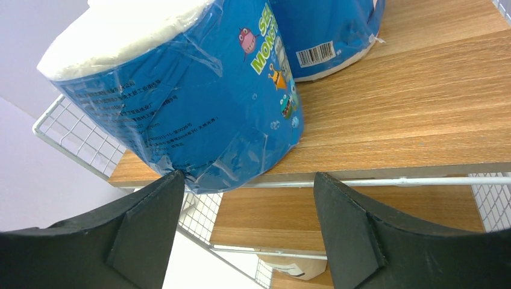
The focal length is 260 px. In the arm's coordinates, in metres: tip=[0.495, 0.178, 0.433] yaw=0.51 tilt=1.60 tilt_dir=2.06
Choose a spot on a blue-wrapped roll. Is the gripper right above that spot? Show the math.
Blue-wrapped roll: pixel (166, 65)
Spot straight below the gripper: (248, 176)
Gap right in the picture ≈ 0.000 m
Gap up in the picture ≈ 0.001 m
Picture right, in the arm's axes = (cos(yaw), sin(yaw)) = (cos(0.51), sin(0.51)) = (0.873, 0.488)
Picture up, in the arm's axes = (-sin(yaw), cos(yaw)) = (-0.488, 0.873)
Move = gap right * picture right + gap up * picture up = 0.000 * (0.873, 0.488) + 0.001 * (-0.488, 0.873) = (0.000, 0.001) m
New position = tip + move = (0.495, 0.178) + (0.000, 0.001) = (0.495, 0.179) m
Distance to move = sqrt(0.000^2 + 0.001^2) = 0.001 m
Lined up (within 0.02 m)? 0.001 < 0.02, so yes
